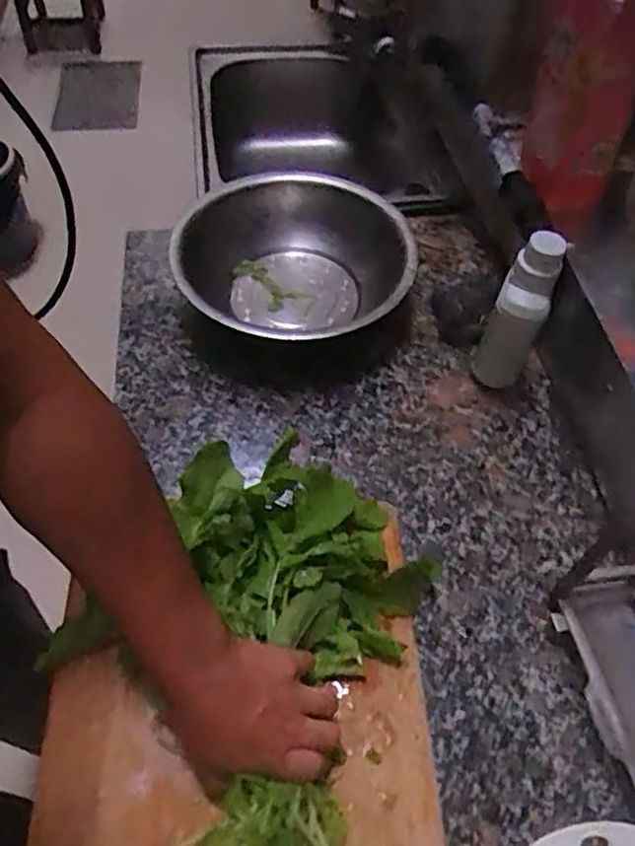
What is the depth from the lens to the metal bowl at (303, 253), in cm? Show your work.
Opposite edges: (169, 256), (417, 256)
Real size across the view: about 29.7 cm
Apparent size = 417 - 169 = 248 px
Focal length: about 640 px
Distance from the camera = focal length * real size / apparent size = 640 * 29.7 / 248 = 76.6 cm
